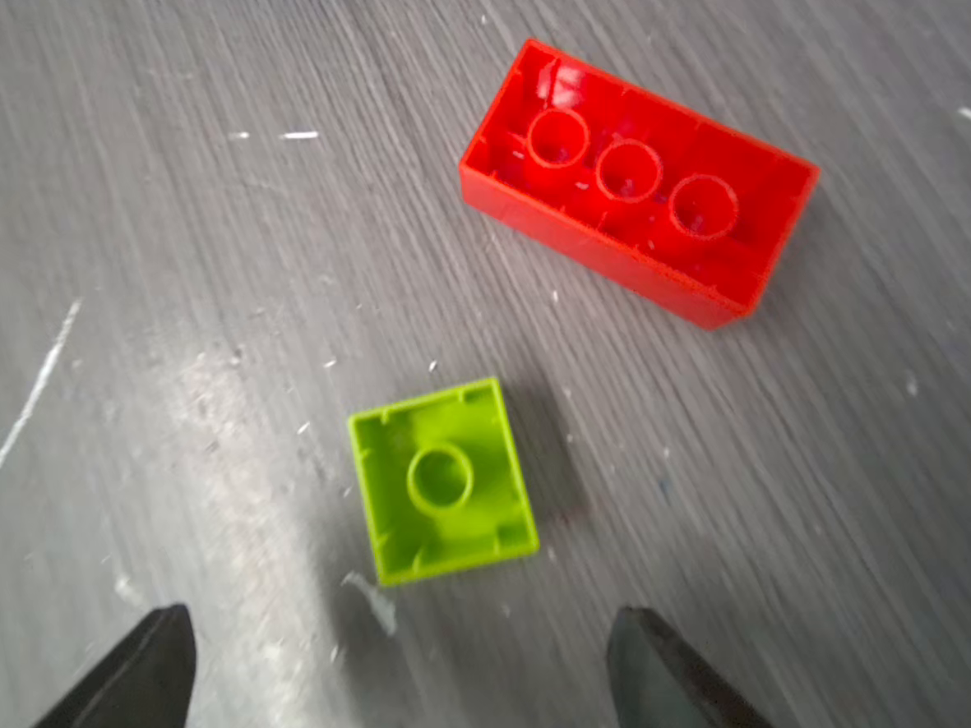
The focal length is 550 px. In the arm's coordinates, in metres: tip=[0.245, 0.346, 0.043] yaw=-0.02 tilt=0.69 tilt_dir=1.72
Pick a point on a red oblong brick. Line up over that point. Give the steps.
Red oblong brick: pixel (635, 190)
Going straight down, the gripper lands at: (439, 589)
Gap right in the picture ≈ 0.046 m
Gap up in the picture ≈ 0.082 m
Picture right, in the arm's axes = (cos(yaw), sin(yaw)) = (cos(-0.02), sin(-0.02)) = (1.000, -0.020)
Picture up, in the arm's axes = (-sin(yaw), cos(yaw)) = (0.020, 1.000)
Move = gap right × picture right + gap up × picture up = 0.046 × (1.000, -0.020) + 0.082 × (0.020, 1.000) = (0.048, 0.081) m
Target = tip + move = (0.245, 0.346) + (0.048, 0.081) = (0.293, 0.427) m
Distance to move = √(0.048² + 0.081²) = 0.094 m
Lined up to begin with (within 0.02 m)? 0.094 ≥ 0.02, so no
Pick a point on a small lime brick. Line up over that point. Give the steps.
Small lime brick: pixel (442, 481)
Going straight down, the gripper lands at: (439, 589)
Gap right in the picture ≈ 0.003 m
Gap up in the picture ≈ 0.023 m
Picture right, in the arm's axes = (cos(yaw), sin(yaw)) = (cos(-0.02), sin(-0.02)) = (1.000, -0.020)
Picture up, in the arm's axes = (-sin(yaw), cos(yaw)) = (0.020, 1.000)
Move = gap right × picture right + gap up × picture up = 0.003 × (1.000, -0.020) + 0.023 × (0.020, 1.000) = (0.003, 0.023) m
Target = tip + move = (0.245, 0.346) + (0.003, 0.023) = (0.248, 0.369) m
Distance to move = √(0.003² + 0.023²) = 0.023 m
Lined up to begin with (within 0.02 m)? 0.023 ≥ 0.02, so no
